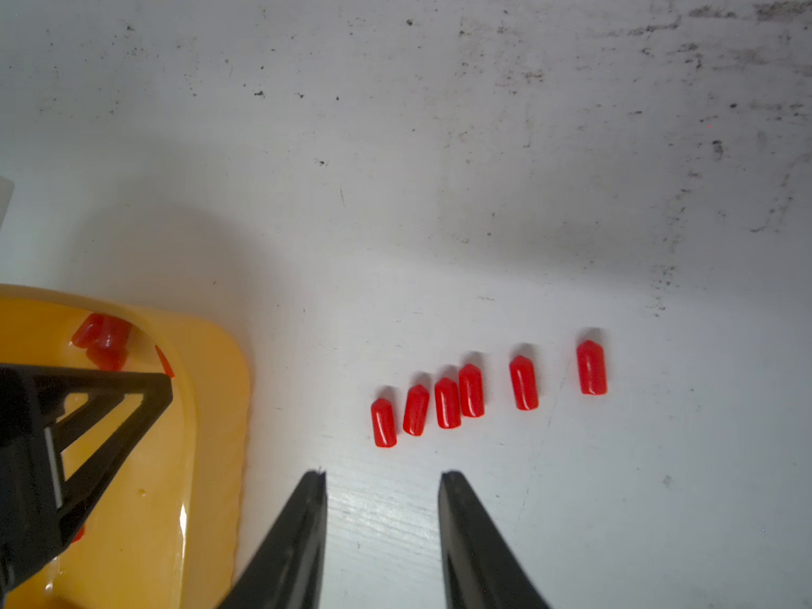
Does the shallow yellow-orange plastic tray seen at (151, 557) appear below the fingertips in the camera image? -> Yes.
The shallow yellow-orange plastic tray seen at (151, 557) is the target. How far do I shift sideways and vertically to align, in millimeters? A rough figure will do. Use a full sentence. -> The end effector points straight at the shallow yellow-orange plastic tray seen at (151, 557) after shifting 142 millimeters to the left and 155 millimeters down.
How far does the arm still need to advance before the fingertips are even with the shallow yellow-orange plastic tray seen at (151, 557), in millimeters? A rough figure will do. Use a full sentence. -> Measured along the approach axis, the fingertips are short of the shallow yellow-orange plastic tray seen at (151, 557) by 68 millimeters.
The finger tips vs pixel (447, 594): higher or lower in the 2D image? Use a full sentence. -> The finger tips are higher in the 2D image.
